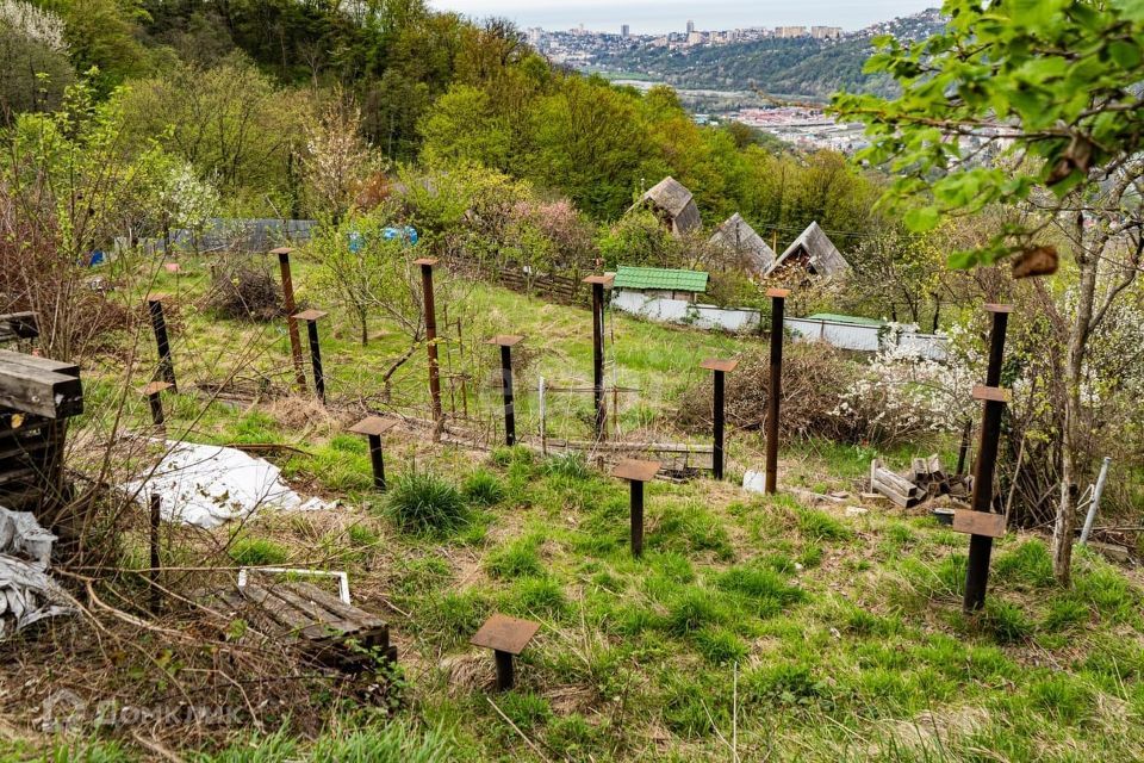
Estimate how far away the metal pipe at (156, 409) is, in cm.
739.1
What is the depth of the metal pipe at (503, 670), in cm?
423.8
